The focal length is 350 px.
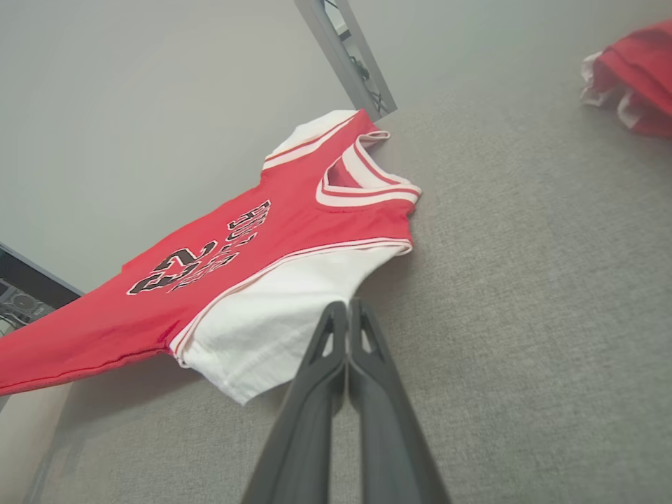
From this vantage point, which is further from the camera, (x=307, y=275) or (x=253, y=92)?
(x=253, y=92)

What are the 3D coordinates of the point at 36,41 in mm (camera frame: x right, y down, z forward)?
(-532, -374, 627)

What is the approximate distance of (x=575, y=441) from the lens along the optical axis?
119 mm

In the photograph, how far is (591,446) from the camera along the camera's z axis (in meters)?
0.116

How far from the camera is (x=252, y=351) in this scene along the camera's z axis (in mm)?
166

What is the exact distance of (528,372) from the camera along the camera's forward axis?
141 mm

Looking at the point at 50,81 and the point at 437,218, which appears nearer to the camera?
the point at 437,218

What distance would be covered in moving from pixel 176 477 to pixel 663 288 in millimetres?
282

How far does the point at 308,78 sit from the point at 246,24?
12.9 cm

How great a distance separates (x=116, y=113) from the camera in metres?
0.710

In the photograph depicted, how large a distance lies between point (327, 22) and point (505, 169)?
0.527 m

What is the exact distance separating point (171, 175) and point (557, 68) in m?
0.753

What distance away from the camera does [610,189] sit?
0.574 feet

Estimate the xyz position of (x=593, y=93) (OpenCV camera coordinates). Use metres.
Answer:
(0.161, -0.099, 0.216)

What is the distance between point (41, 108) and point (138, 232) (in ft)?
1.055

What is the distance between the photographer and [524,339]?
0.150m

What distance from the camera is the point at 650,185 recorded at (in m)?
0.164

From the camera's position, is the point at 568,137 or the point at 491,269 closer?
the point at 491,269

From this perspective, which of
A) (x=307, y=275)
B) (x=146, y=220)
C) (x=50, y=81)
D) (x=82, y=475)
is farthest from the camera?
(x=146, y=220)

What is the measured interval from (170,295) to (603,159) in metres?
0.294

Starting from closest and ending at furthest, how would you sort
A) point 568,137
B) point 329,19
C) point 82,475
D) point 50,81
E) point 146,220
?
1. point 568,137
2. point 82,475
3. point 329,19
4. point 50,81
5. point 146,220

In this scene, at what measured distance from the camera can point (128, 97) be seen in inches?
27.17

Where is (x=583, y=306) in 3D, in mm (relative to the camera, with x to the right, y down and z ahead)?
(108, 24, 145)
